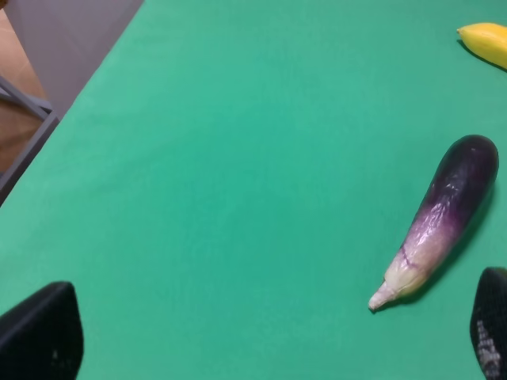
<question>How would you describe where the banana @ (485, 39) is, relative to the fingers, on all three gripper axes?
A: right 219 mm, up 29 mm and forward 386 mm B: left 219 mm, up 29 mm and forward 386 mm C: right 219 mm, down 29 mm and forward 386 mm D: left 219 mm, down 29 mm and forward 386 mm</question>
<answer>A</answer>
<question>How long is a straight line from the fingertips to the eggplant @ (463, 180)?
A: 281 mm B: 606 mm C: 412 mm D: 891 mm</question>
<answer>A</answer>
